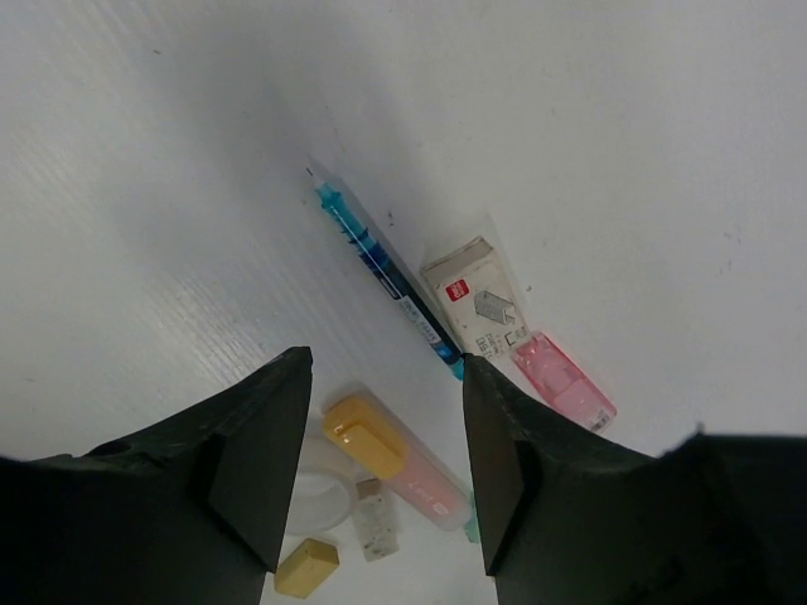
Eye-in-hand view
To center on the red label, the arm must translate right.
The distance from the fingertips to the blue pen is six centimetres.
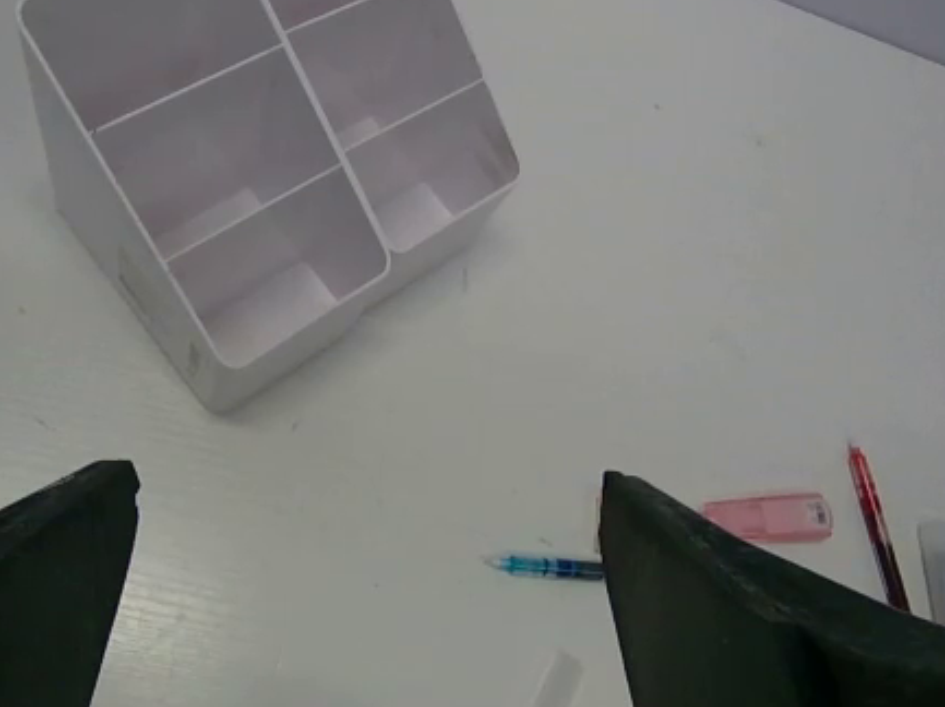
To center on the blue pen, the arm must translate right.
